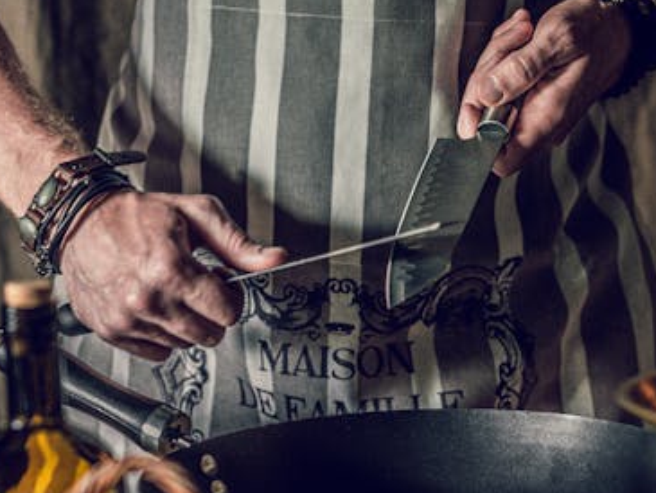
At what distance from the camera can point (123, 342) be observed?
1.38 meters

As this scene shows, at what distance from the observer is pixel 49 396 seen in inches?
37.1

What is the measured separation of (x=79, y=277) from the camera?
4.41 feet

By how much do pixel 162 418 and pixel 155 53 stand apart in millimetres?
615

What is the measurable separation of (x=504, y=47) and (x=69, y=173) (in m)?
0.40

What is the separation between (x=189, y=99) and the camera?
159 cm

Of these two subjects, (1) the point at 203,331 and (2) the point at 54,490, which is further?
(1) the point at 203,331

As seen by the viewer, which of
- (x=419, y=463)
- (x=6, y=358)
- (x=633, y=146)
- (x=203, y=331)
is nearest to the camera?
(x=6, y=358)

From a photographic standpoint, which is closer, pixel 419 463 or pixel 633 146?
pixel 419 463

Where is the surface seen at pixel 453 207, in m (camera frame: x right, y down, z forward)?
(0.11, -0.03, 1.35)

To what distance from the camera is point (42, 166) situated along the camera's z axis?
142 centimetres

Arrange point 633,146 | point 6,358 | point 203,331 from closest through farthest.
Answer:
point 6,358 < point 203,331 < point 633,146

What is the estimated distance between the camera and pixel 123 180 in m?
1.37

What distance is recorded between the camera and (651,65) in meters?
1.53

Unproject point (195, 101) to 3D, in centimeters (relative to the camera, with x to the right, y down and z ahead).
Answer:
(-13, -14, 158)

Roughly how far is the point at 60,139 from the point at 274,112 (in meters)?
0.21

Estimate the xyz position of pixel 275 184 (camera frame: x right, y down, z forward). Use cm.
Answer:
(-5, -6, 153)

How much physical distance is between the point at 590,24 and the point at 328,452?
529 mm

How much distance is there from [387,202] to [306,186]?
80 mm

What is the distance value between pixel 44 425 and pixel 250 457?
0.19 metres

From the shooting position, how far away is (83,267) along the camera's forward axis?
4.39 ft

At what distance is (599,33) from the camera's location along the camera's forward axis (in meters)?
1.45

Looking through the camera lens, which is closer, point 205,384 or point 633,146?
point 205,384
